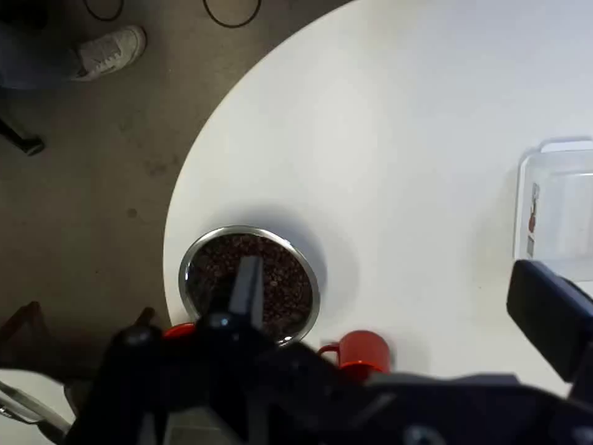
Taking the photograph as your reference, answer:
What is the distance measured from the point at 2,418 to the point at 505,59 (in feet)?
4.821

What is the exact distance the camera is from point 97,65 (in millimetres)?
1353

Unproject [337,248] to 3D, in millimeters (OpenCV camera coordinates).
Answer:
(61, 39, 667)

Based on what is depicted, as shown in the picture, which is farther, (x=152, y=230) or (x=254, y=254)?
(x=152, y=230)

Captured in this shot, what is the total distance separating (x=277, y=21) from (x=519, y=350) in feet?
3.602

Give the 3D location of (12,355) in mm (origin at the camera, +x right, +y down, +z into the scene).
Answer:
(-1311, 612, 2099)

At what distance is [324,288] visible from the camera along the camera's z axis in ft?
2.288

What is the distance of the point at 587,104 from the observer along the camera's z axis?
0.527 m

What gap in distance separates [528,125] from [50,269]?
1.862 m

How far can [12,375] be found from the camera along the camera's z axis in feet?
3.887

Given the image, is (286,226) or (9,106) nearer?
(286,226)

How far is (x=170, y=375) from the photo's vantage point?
105 mm

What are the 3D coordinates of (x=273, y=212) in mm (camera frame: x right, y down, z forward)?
(-33, -15, 664)

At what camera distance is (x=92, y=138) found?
1.595 m

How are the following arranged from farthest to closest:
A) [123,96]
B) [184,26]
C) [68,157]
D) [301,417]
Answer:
1. [68,157]
2. [123,96]
3. [184,26]
4. [301,417]

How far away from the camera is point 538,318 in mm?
142

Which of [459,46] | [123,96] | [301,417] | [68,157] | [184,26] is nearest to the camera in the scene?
[301,417]

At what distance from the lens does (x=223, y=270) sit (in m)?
0.673

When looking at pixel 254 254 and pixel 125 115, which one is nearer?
pixel 254 254

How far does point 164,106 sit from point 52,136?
45.6cm

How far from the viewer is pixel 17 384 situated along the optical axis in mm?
1195

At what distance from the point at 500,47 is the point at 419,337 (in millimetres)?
422

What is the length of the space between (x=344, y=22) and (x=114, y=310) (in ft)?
5.474
